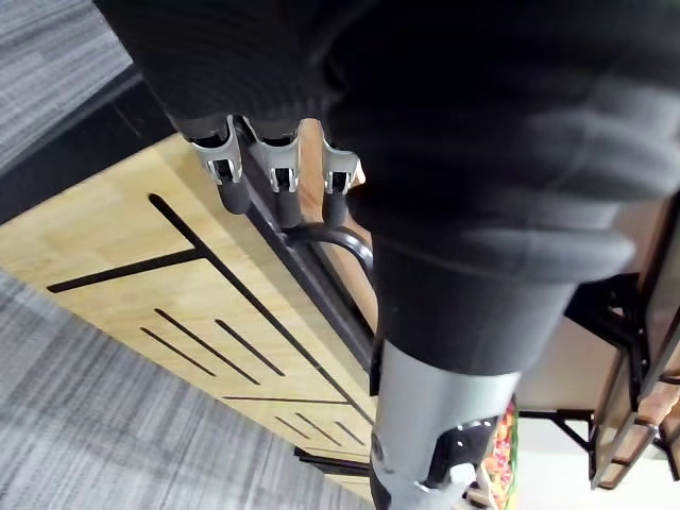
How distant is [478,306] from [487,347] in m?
0.013

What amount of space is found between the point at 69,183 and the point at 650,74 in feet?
1.437

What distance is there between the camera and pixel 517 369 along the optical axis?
8.0 centimetres

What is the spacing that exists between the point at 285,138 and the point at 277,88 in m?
0.058

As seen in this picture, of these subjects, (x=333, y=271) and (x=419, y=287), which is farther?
(x=333, y=271)

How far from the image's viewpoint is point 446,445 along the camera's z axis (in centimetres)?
9.7

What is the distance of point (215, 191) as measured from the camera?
0.301m

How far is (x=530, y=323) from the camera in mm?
68

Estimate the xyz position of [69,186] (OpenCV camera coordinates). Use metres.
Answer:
(-0.289, -0.082, 0.334)

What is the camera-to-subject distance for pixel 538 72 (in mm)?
46

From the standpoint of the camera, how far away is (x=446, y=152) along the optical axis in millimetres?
53

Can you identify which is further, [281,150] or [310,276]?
[310,276]

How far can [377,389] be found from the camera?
4.11 inches

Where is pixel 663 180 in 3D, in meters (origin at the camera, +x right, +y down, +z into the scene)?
(0.055, -0.015, 0.056)

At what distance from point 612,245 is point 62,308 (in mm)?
874

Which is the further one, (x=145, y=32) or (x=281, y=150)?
(x=281, y=150)

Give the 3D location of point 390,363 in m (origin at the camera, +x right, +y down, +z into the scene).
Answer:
(0.011, 0.027, 0.087)

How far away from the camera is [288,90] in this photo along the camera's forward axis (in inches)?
2.81

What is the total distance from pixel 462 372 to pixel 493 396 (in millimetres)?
14

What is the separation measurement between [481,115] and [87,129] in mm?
345

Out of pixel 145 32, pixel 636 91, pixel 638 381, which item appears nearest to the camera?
pixel 636 91

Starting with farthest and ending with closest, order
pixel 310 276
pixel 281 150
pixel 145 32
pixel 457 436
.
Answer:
1. pixel 310 276
2. pixel 281 150
3. pixel 457 436
4. pixel 145 32

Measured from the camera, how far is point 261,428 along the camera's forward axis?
995 mm
